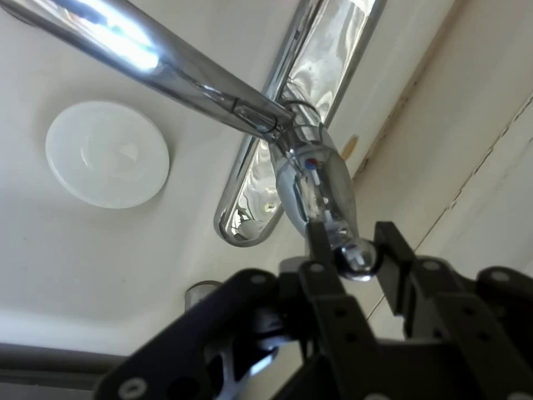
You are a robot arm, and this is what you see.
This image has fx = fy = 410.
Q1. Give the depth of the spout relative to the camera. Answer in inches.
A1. 7.2 inches

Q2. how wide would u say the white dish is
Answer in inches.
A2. 5.5 inches

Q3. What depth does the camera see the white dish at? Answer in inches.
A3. 19.0 inches

